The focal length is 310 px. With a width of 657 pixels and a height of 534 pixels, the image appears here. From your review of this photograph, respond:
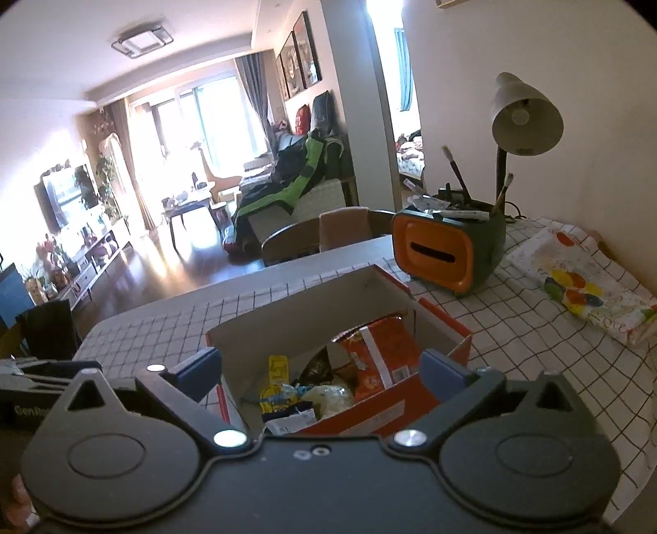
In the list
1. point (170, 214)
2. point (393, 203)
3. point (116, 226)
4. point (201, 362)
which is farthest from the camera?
point (116, 226)

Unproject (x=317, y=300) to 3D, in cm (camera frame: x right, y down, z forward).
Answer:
(-0.9, 3.2, 46.6)

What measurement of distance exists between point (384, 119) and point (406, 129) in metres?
1.983

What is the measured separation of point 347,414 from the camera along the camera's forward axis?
263 millimetres

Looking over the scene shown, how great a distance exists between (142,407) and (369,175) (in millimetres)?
2365

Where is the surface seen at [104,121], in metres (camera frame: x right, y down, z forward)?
(-3.453, -2.505, 3.441)

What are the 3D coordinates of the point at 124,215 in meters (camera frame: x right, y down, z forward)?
(-3.034, -0.988, 3.905)

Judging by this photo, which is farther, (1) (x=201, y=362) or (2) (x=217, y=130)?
(2) (x=217, y=130)

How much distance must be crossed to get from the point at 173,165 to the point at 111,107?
1.567 meters

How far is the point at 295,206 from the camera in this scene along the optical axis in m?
1.961

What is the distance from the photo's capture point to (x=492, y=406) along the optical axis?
70 mm

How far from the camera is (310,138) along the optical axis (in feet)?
6.751

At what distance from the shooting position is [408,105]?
3.692m

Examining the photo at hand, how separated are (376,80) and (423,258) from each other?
6.457 feet

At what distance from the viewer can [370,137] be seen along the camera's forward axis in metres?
2.101

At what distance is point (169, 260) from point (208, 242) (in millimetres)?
524

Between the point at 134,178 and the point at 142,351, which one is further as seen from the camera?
the point at 134,178

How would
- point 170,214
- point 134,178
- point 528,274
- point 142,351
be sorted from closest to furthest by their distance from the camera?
point 528,274 < point 142,351 < point 170,214 < point 134,178

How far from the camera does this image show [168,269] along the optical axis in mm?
3015

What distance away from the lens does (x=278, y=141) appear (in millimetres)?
4391

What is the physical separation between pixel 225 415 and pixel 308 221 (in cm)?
73.9

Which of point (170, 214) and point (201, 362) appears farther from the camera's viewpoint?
point (170, 214)

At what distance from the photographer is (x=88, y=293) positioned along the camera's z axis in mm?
2697
